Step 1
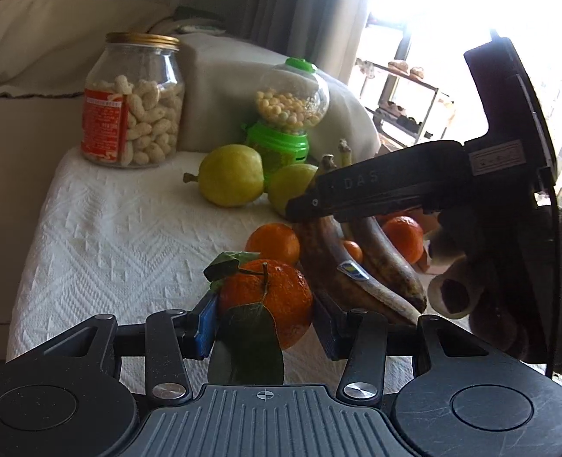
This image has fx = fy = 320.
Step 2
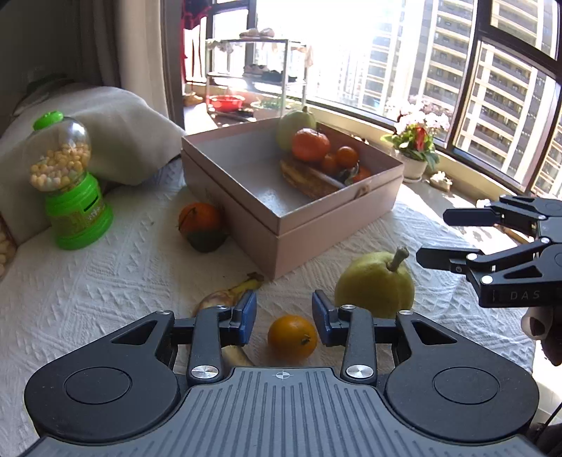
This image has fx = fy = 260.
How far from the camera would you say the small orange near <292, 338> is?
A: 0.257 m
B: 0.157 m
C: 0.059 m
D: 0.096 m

B: 0.157 m

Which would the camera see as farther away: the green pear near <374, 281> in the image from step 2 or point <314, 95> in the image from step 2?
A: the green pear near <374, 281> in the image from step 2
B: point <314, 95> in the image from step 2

B: point <314, 95> in the image from step 2

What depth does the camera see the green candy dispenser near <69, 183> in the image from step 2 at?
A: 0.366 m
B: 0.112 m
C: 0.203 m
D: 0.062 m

C: 0.203 m

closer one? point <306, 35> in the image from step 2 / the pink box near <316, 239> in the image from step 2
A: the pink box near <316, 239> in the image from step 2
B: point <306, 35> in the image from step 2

A: the pink box near <316, 239> in the image from step 2

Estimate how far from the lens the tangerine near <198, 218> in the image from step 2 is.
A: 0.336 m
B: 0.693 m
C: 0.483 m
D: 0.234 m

D: 0.234 m

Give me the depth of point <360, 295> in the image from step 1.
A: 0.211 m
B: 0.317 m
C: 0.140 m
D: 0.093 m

A: 0.211 m

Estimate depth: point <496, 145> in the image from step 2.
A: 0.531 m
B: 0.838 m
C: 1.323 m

C: 1.323 m

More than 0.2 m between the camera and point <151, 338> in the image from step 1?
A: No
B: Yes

A: No

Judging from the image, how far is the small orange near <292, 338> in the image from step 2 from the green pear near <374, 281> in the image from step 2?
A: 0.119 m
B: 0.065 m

B: 0.065 m

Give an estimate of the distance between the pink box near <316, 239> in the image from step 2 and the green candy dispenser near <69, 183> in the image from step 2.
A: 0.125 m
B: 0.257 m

B: 0.257 m

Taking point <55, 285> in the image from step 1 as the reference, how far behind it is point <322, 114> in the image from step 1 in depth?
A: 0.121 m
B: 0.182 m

B: 0.182 m

